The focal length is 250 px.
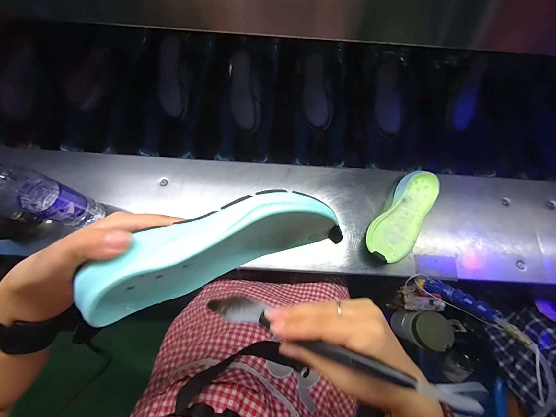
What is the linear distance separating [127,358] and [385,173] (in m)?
1.156

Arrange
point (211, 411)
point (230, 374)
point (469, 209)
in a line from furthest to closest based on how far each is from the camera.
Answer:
1. point (469, 209)
2. point (230, 374)
3. point (211, 411)

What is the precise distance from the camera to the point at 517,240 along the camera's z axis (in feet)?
1.845

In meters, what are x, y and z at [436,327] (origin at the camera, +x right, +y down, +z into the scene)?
(0.323, 0.243, 0.518)

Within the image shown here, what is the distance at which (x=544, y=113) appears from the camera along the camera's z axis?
2.334 feet

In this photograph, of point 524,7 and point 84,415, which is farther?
point 84,415

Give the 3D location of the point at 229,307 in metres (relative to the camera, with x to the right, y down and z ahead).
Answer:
(-0.044, 0.090, 0.231)

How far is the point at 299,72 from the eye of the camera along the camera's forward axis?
71.2 cm

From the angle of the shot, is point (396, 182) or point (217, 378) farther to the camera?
point (396, 182)

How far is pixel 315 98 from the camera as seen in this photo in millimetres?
662

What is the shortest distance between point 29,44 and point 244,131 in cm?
53.8

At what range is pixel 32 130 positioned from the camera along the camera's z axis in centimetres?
66.1

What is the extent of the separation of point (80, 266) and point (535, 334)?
967 mm

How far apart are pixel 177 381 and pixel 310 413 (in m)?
0.195

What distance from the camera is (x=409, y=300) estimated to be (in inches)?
22.11

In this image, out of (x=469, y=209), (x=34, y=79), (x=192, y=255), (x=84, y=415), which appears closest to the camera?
(x=192, y=255)

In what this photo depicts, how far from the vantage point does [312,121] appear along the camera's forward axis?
2.162 ft

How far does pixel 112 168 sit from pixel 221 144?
25.3cm

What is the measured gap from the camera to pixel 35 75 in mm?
643

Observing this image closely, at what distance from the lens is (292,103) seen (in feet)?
2.388

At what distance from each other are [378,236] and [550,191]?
0.458 metres

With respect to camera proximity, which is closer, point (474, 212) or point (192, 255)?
point (192, 255)

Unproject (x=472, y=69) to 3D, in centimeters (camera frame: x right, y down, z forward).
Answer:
(51.8, -37.1, 67.7)
